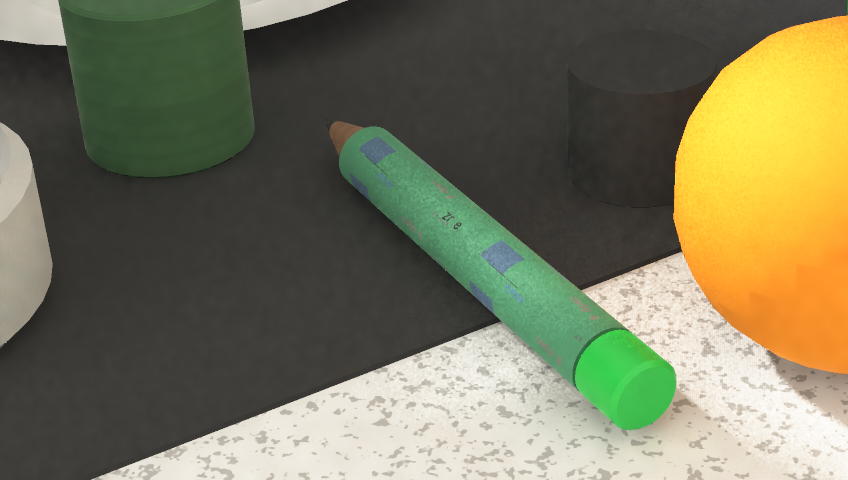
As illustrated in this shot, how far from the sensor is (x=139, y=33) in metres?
0.40

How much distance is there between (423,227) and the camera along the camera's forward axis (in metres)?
0.38

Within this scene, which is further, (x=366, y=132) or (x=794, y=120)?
(x=366, y=132)

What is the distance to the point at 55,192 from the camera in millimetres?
421

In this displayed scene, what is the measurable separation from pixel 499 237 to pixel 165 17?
0.11m

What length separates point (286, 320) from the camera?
1.199 feet

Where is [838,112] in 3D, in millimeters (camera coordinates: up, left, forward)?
(24, -78, 303)

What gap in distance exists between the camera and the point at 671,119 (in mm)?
387

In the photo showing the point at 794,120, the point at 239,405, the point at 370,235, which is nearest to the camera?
the point at 794,120

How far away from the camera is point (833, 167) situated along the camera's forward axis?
300 mm

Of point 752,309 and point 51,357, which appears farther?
point 51,357

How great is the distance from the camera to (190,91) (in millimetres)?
413

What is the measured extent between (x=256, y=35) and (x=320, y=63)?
31 mm

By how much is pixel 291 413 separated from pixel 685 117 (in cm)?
12.3

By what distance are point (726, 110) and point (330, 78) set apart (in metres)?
0.18

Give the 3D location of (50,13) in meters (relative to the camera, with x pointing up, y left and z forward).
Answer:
(0.071, 0.118, 0.509)

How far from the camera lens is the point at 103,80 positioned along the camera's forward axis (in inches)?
16.19

